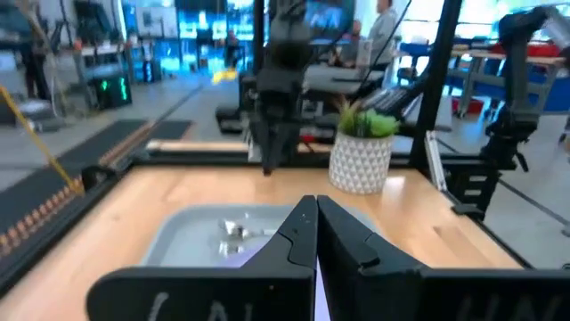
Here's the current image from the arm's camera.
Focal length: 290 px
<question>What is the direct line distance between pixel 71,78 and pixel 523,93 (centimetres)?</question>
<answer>About 470.7 cm apart.</answer>
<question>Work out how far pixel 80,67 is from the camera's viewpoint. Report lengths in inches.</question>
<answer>148.0 in, roughly.</answer>
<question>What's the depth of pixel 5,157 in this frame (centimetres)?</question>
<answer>The depth is 245.6 cm.</answer>
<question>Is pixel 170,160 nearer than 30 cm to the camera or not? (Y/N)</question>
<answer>N</answer>
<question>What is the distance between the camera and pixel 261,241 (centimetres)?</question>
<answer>47.2 cm, roughly.</answer>
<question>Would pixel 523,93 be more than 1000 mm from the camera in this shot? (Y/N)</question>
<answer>N</answer>
